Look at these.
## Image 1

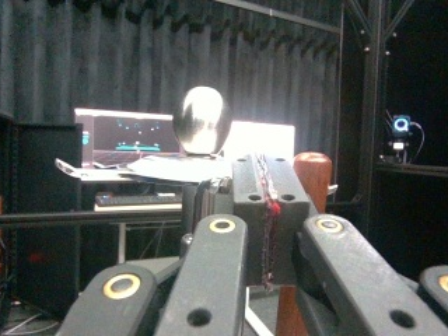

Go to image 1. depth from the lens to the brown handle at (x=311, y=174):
0.17 m
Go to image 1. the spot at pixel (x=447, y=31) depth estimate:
1.22 m
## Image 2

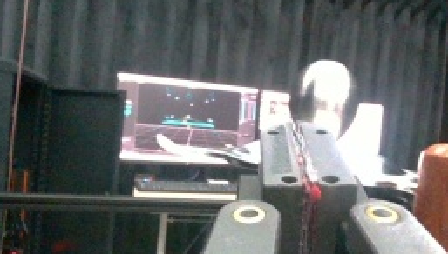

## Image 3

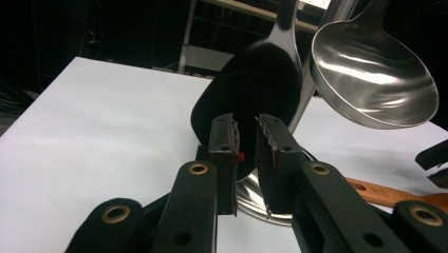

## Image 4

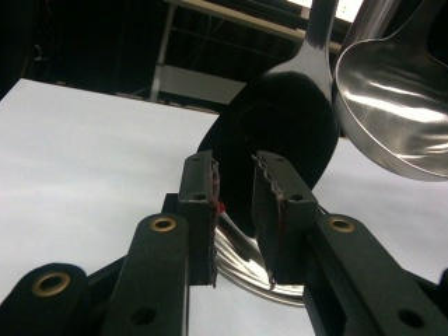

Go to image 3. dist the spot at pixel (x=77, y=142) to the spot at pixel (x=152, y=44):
1.47 m
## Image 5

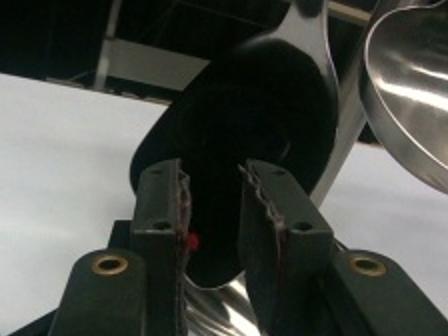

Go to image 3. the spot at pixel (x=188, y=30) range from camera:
1.49 m
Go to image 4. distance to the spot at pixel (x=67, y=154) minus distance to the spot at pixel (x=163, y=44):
-1.27 m
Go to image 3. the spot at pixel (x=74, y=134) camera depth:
0.21 m
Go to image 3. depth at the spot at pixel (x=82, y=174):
0.17 m
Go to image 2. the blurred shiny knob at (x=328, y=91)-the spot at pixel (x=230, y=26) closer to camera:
the blurred shiny knob at (x=328, y=91)
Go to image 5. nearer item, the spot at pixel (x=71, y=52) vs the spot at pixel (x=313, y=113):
the spot at pixel (x=313, y=113)
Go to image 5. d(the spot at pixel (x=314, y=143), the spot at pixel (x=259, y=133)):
0.02 m
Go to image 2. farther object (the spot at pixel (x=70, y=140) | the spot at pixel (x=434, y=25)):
the spot at pixel (x=434, y=25)
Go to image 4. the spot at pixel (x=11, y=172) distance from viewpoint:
0.21 m
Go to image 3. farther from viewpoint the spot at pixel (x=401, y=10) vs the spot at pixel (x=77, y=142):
the spot at pixel (x=401, y=10)
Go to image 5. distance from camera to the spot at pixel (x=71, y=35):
1.52 m
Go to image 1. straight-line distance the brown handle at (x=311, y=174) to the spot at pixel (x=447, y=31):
1.47 m
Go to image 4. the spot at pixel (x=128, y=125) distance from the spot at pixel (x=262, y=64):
1.53 m
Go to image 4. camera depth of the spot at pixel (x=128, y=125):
0.33 m
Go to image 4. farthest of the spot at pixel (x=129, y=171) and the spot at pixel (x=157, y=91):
the spot at pixel (x=157, y=91)
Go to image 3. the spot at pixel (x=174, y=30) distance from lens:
1.53 m
